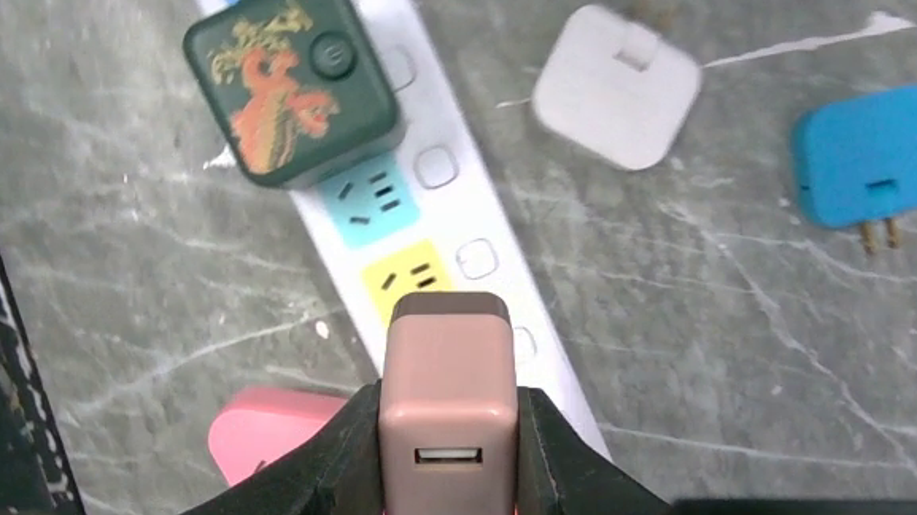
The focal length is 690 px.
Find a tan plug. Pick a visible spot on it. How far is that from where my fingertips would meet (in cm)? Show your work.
Where the fingertips would meet: at (456, 404), depth ≈ 14.9 cm
Tan plug: at (445, 393), depth ≈ 12.6 cm
Forward = object depth - fingertip depth = 12.6 - 14.9 = -2.3 cm
Right of the fingertips ≈ -0.1 cm
Down from the fingertips ≈ -0.5 cm
Total distance = sqrt(forward^2 + right^2 + down^2) = sqrt((-2.3)^2 + (-0.1)^2 + (-0.5)^2) = 2.4 cm
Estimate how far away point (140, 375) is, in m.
0.324
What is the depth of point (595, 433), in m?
0.314
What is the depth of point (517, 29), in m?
0.307
